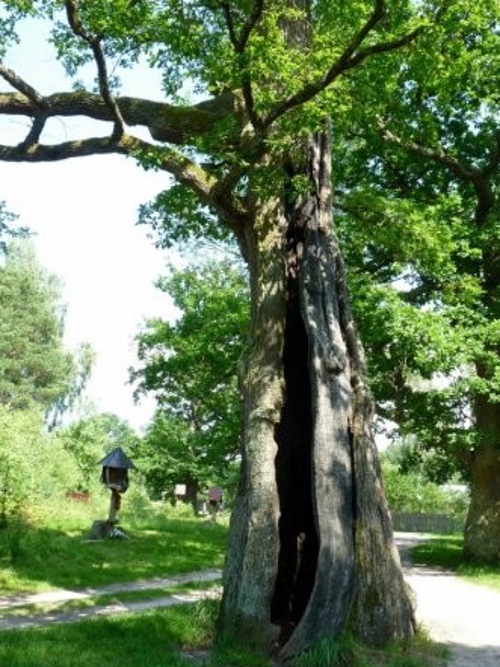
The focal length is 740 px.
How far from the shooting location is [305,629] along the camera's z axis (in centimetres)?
752

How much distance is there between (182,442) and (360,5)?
2959 centimetres

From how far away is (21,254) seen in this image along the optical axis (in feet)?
180

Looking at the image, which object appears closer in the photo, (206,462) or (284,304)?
(284,304)

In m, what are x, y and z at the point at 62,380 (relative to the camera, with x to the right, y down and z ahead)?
(-13.53, 3.39, 54.28)

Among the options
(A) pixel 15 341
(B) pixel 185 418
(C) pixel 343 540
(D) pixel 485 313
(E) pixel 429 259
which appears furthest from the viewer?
(A) pixel 15 341

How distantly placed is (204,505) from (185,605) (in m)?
34.6

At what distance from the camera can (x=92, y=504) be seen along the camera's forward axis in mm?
29210

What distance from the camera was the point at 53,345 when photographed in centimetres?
5379

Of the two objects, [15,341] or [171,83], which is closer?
[171,83]

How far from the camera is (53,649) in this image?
7294 mm

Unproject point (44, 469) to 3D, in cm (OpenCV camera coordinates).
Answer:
(-630, 417, 2306)

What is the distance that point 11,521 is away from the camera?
16820mm

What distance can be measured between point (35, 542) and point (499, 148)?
14.2m

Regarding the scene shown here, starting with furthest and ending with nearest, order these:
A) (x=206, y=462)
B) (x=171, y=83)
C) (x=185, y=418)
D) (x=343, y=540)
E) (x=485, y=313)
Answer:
(x=185, y=418)
(x=206, y=462)
(x=485, y=313)
(x=171, y=83)
(x=343, y=540)

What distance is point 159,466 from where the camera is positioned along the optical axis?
36966mm

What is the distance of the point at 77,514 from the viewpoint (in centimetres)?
2467

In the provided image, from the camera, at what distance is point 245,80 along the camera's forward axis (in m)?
7.63

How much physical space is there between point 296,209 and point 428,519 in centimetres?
4229

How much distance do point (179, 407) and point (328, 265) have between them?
90.4ft

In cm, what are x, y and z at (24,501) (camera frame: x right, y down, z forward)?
(-521, 389, 1744)

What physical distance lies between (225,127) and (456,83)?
689 centimetres

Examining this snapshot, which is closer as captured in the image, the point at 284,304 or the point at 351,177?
the point at 284,304
